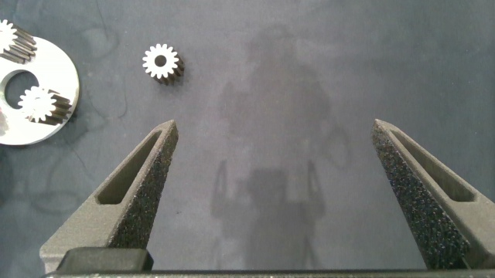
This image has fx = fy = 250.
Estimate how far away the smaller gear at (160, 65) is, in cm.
28.6
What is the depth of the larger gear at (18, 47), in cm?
29.2
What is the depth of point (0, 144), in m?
0.308
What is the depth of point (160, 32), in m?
0.321
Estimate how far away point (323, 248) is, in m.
0.290
